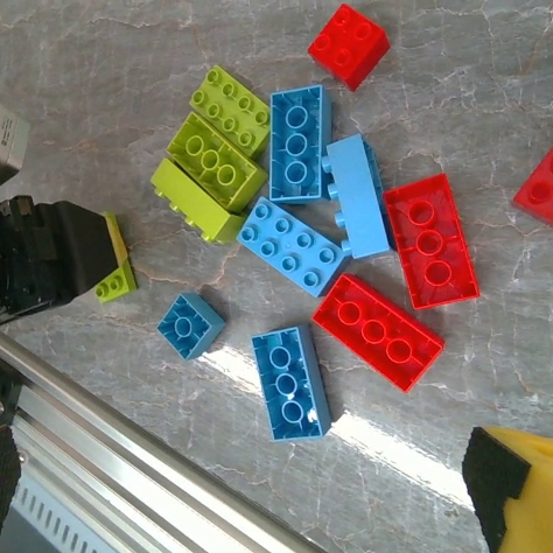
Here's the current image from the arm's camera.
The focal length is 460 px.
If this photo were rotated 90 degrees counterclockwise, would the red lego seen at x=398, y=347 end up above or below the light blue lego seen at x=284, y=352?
Above
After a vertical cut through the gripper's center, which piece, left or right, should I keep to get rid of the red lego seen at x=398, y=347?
Left
